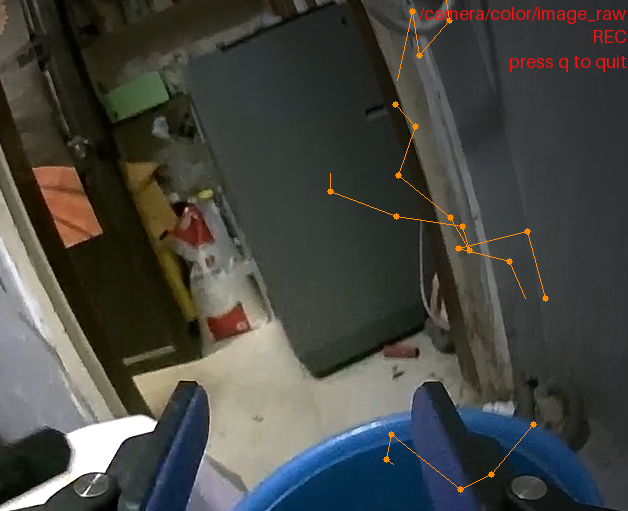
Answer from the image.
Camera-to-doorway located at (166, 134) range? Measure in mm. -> about 1629 mm
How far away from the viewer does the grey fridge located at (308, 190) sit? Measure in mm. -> about 1116 mm
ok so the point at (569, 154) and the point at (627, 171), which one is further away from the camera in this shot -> the point at (569, 154)
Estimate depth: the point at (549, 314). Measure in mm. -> about 825 mm
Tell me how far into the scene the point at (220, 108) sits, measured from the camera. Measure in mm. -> about 1031 mm
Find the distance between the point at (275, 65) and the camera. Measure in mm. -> about 1038 mm
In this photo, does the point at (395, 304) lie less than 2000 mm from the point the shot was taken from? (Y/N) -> Y
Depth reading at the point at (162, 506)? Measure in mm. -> about 74 mm
